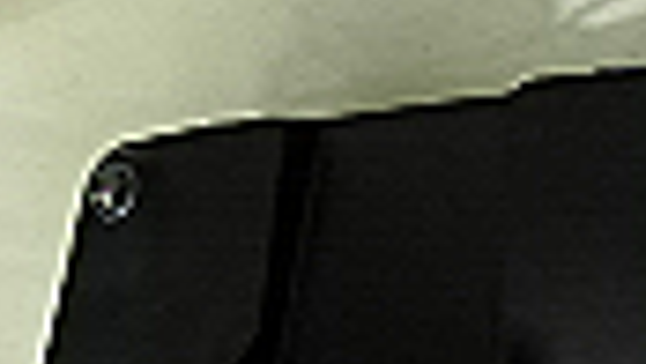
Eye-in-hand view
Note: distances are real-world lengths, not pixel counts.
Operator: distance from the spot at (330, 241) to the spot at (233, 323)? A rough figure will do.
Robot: Around 4 inches.
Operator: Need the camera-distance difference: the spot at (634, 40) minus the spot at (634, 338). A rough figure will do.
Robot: by 13 inches
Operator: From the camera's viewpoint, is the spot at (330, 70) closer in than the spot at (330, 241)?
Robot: No
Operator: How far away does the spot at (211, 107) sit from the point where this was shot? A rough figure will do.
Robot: Somewhere near 39 inches.
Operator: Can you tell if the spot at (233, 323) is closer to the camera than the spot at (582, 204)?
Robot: No
